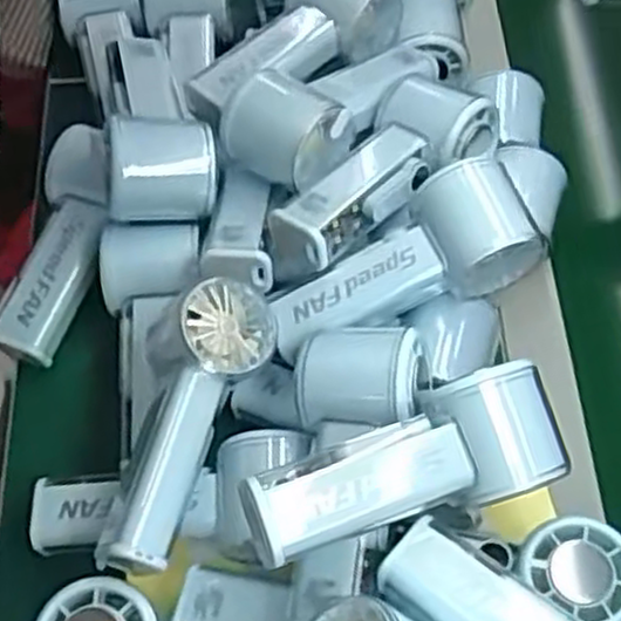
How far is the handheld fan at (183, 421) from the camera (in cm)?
44.4
